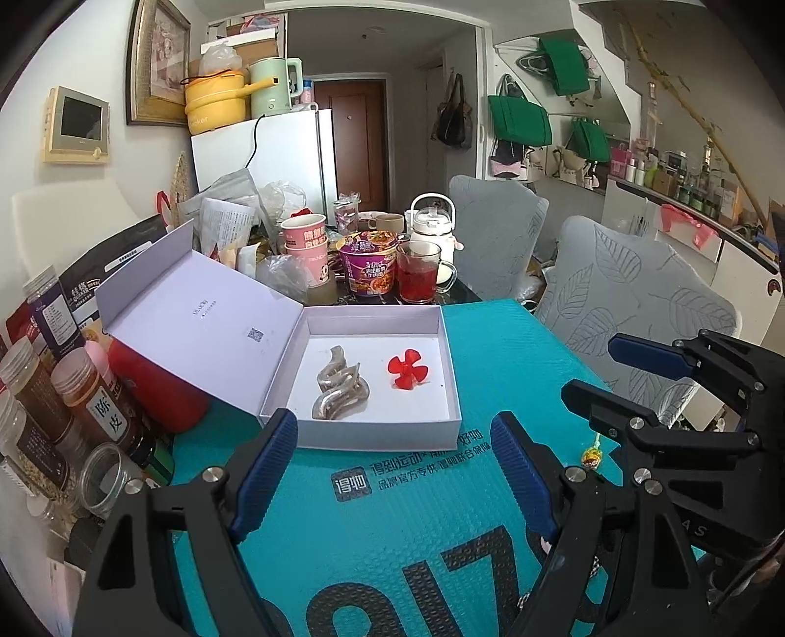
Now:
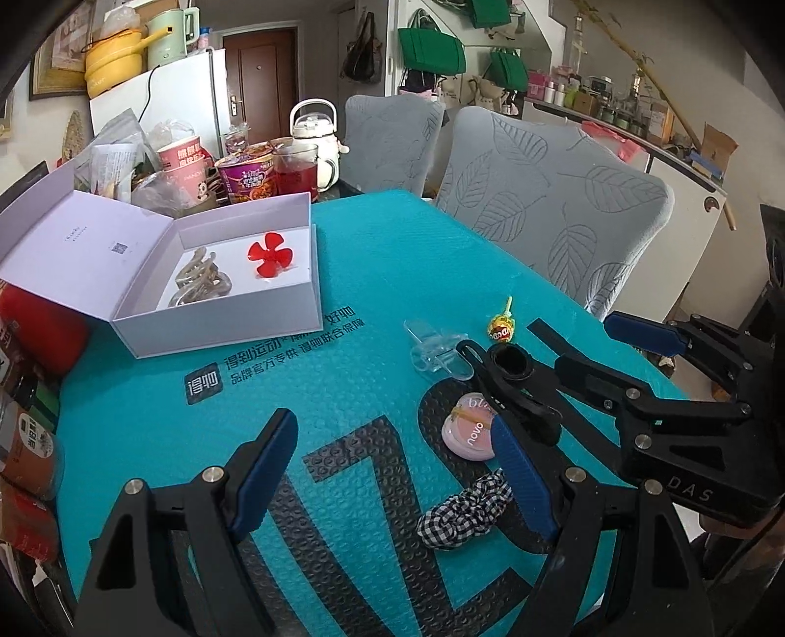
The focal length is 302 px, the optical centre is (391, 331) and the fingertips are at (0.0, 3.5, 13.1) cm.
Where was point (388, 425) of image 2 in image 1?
[505, 532]
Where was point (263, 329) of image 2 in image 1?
[408, 445]
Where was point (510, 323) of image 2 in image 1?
[598, 455]
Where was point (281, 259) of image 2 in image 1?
[418, 374]
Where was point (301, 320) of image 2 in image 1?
[444, 444]
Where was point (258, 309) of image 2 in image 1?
[410, 433]
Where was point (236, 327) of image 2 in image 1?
[385, 441]
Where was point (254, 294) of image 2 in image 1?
[411, 424]
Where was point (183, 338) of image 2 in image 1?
[331, 441]
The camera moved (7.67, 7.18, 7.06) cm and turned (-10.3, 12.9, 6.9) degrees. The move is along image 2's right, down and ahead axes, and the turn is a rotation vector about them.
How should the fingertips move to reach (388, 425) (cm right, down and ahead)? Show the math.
Same point in image 1: (505, 532)
Lens distortion: too large to triangulate
Depth by eye: about 21.6 cm
Right of the camera: about -0.2 cm
Down from the camera: about 6.9 cm
Offset = (right, down, depth) - fingertips = (-0.2, 6.9, 21.6) - (0.0, 3.5, 13.1) = (-0.2, 3.4, 8.5) cm
Between the fingers? no
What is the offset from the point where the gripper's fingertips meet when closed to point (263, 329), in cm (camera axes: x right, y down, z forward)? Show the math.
Same point in image 1: (408, 445)
Lens distortion: too large to triangulate
Depth by eye: about 26.3 cm
Right of the camera: about -11.9 cm
Down from the camera: about -0.2 cm
Offset = (right, down, depth) - fingertips = (-11.9, -0.2, 26.3) - (0.0, 3.5, 13.1) = (-11.9, -3.7, 13.2) cm
Between the fingers? no
